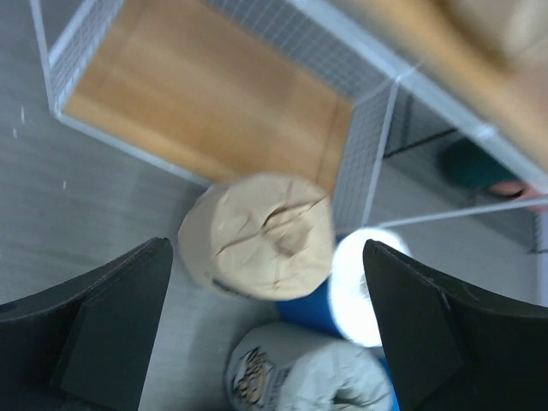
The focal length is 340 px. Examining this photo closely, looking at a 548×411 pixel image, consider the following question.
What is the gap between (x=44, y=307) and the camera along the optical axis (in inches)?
2.96

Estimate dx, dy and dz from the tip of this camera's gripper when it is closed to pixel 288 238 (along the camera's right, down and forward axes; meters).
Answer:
(0.013, 0.005, 0.106)

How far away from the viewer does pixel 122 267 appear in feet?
0.352

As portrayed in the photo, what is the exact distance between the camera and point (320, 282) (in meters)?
0.265

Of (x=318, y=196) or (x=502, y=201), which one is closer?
(x=318, y=196)

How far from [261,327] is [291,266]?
129 mm

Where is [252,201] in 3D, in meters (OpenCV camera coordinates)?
(-0.016, -0.004, 0.242)

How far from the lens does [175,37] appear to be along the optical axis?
0.348m

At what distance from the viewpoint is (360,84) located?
1.460 ft

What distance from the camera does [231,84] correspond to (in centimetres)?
37.3

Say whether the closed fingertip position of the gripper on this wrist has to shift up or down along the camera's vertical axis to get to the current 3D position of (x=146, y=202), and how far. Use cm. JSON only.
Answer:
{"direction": "up", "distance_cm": 2.3}

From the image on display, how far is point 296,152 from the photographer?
400 mm

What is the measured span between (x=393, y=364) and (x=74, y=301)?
0.102m

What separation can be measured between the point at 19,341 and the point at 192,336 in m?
0.279

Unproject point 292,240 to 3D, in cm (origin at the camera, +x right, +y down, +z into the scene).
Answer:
(1.3, 2.5, 25.5)

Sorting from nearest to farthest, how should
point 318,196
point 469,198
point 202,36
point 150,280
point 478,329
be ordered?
point 478,329
point 150,280
point 318,196
point 202,36
point 469,198

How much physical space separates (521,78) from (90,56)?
0.338m

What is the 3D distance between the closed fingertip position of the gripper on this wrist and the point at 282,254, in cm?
10.0

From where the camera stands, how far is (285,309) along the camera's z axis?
353mm

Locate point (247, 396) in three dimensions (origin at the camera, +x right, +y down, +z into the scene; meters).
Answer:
(-0.023, 0.159, 0.281)

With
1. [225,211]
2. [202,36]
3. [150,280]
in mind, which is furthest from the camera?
[202,36]

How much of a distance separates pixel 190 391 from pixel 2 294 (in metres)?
0.176

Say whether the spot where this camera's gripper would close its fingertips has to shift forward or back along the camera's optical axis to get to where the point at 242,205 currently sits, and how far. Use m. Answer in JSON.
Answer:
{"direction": "forward", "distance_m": 0.090}

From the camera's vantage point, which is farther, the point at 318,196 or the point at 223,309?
the point at 223,309

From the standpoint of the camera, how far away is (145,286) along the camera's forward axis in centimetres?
11.9

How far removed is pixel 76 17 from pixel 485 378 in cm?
30.5
